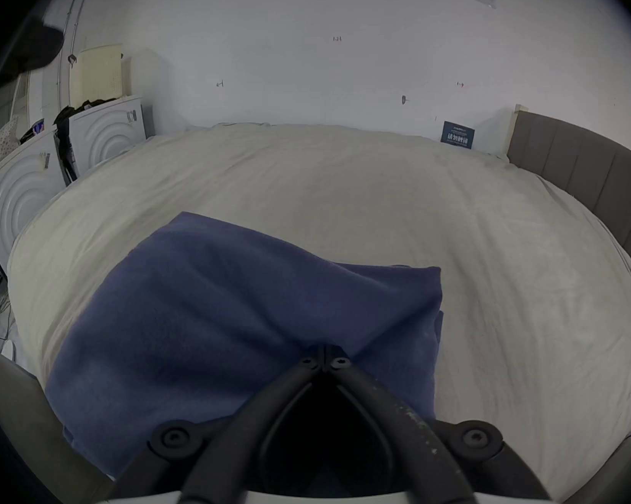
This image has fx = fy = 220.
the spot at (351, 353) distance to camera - 103 mm.
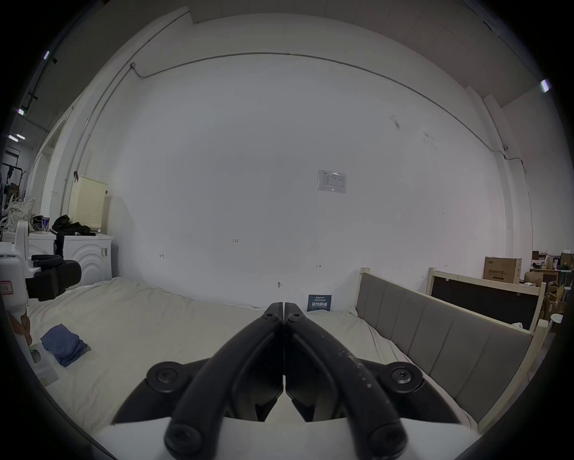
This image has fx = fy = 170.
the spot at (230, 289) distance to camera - 1155 mm.
